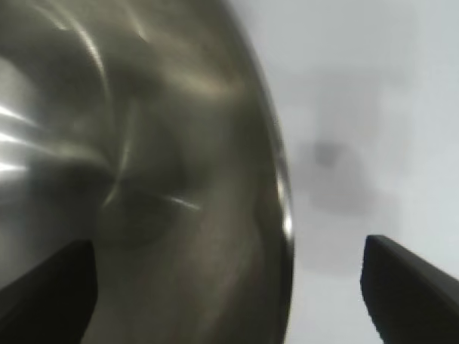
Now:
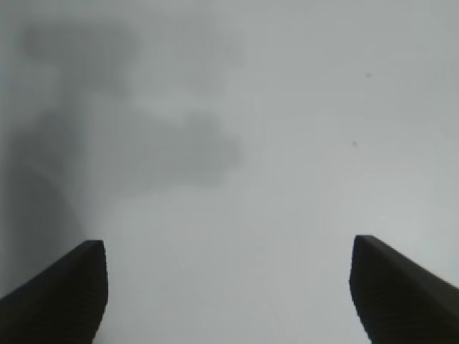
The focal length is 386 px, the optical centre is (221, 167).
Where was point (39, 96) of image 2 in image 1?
out of view
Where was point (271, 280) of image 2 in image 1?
out of view
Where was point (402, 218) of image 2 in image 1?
out of view
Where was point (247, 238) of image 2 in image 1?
out of view
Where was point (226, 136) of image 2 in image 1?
out of view
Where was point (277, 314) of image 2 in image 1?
out of view
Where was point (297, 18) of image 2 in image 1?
out of view
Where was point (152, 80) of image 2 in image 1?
out of view
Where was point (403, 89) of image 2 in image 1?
out of view
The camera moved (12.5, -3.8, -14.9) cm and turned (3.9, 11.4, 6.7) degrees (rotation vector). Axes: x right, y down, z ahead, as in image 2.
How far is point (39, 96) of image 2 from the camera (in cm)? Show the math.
Match in image 1: out of view, so can't triangulate
Estimated depth ≈ 35.8 cm
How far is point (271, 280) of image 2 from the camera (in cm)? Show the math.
Match in image 1: out of view, so can't triangulate
Estimated depth ≈ 33.8 cm
